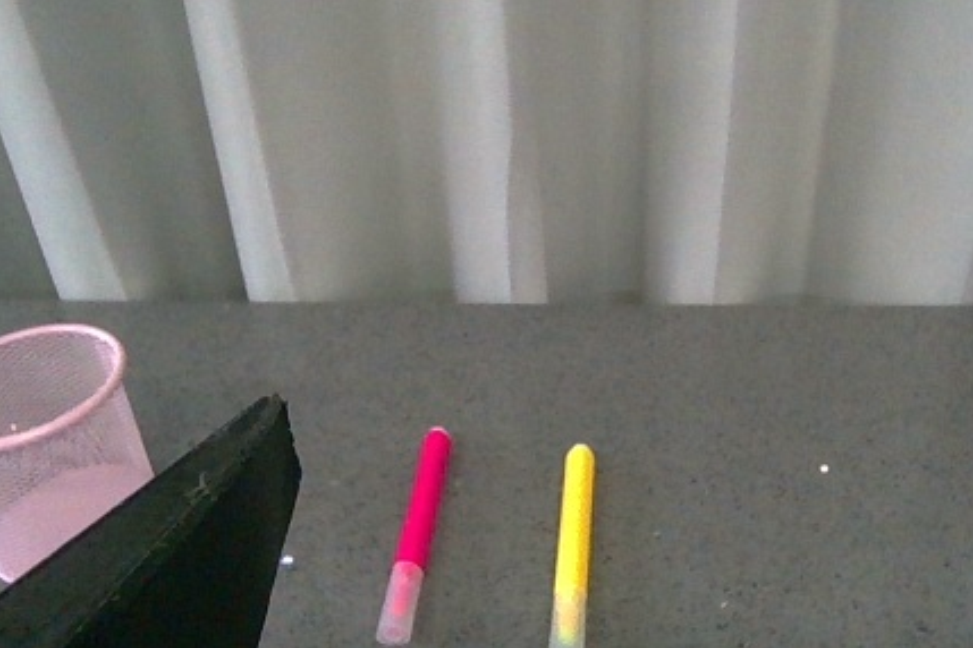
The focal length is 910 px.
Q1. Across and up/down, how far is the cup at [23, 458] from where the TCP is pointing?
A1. 9.9 inches to the left, then 8.4 inches down.

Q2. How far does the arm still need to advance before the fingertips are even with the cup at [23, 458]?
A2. 8.3 inches.

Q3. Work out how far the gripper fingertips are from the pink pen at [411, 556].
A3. 15.0 inches.

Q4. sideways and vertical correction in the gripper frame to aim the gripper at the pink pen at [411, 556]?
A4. 3.5 inches to the left, then 11.5 inches down.

